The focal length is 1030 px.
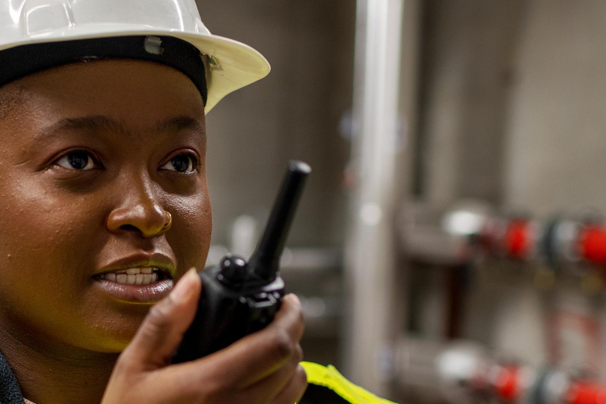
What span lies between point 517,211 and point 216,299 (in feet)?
11.0

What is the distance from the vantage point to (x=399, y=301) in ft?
12.1

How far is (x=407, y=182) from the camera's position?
3.77 metres

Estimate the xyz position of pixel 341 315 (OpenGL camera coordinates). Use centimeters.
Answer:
(14, -43, -386)

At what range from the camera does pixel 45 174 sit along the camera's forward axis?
83 cm

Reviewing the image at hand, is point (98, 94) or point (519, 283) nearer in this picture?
point (98, 94)

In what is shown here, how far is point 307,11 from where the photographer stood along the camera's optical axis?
3476 mm

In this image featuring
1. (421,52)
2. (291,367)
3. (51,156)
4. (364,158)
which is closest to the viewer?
(291,367)

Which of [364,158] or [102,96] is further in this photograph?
[364,158]

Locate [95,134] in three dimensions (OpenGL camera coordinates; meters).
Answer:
(-0.17, 0.06, -0.83)

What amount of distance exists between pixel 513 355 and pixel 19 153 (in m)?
3.32

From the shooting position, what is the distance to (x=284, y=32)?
3.34 m

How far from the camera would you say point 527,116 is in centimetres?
403

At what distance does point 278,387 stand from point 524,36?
11.6 feet

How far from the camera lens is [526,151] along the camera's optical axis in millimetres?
4031

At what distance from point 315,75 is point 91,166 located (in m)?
2.87

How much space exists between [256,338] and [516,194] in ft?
11.6

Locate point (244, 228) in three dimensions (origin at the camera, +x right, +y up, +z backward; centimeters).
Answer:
(-18, -8, -322)

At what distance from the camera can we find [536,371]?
3529 mm

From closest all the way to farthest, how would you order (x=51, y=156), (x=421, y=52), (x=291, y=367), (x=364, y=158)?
(x=291, y=367)
(x=51, y=156)
(x=364, y=158)
(x=421, y=52)

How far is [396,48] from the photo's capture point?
11.7 ft

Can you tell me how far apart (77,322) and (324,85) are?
115 inches

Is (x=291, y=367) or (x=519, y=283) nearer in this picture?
(x=291, y=367)
